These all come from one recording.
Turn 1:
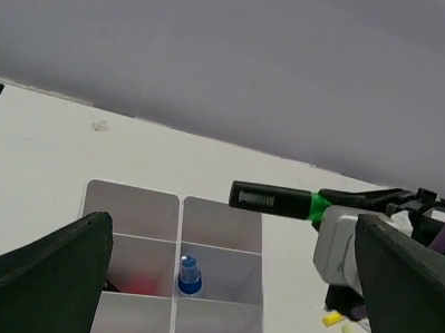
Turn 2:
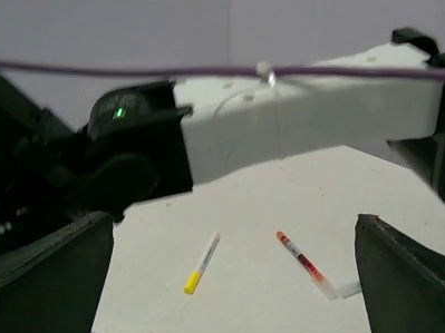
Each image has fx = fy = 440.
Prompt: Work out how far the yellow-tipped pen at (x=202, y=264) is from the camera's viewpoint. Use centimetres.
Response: 61.6 cm

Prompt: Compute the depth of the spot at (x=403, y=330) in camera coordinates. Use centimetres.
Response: 9.8 cm

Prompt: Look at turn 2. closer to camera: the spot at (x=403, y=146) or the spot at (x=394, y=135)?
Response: the spot at (x=394, y=135)

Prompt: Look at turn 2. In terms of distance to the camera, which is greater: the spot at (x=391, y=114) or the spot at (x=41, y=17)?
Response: the spot at (x=41, y=17)

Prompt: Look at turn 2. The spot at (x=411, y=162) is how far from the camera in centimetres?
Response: 34.0 cm

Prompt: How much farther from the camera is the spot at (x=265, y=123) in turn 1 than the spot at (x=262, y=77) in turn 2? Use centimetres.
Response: 58.4 cm

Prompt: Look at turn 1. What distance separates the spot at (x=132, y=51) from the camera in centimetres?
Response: 75.3 cm

